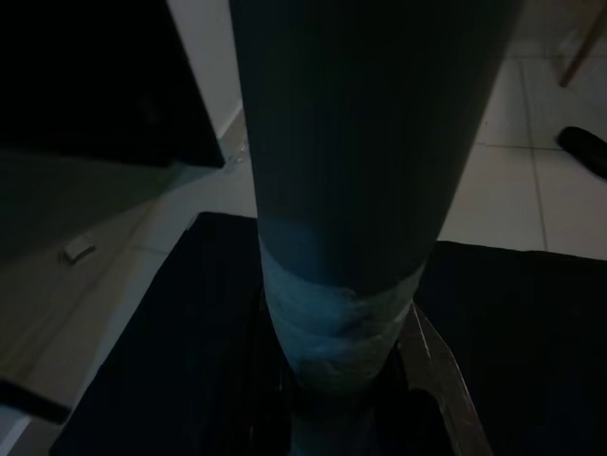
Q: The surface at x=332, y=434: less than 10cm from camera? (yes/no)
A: Yes.
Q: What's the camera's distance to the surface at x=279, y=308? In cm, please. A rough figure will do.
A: Approx. 6cm.
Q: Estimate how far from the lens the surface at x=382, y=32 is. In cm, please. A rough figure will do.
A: Approx. 5cm.
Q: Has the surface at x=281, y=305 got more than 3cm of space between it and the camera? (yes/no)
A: Yes.
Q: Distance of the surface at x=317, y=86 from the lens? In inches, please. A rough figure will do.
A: Approx. 2in.
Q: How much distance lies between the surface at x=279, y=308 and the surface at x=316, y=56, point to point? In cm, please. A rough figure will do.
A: Approx. 4cm.
